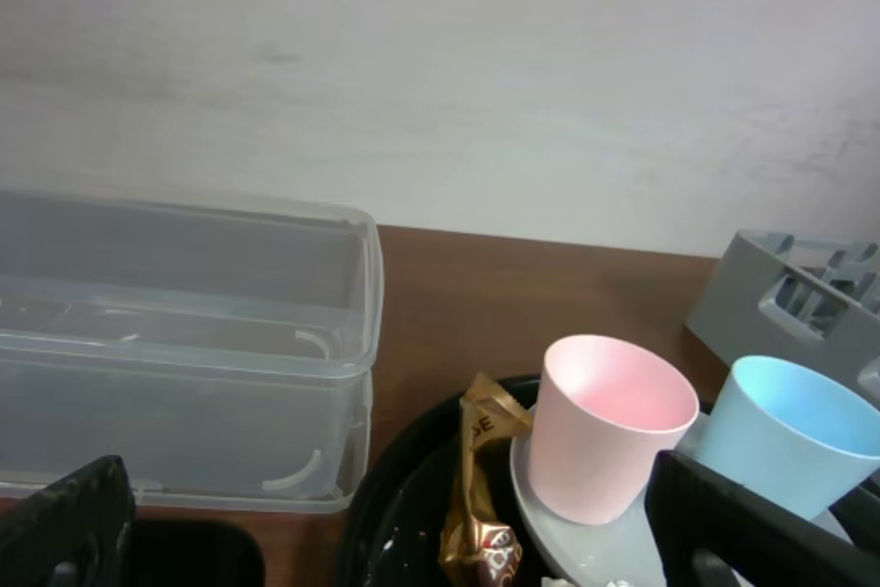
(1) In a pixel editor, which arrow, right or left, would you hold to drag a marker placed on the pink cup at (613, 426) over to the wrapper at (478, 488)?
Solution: left
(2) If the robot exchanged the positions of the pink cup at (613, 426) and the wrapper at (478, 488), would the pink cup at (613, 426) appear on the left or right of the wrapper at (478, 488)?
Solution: left
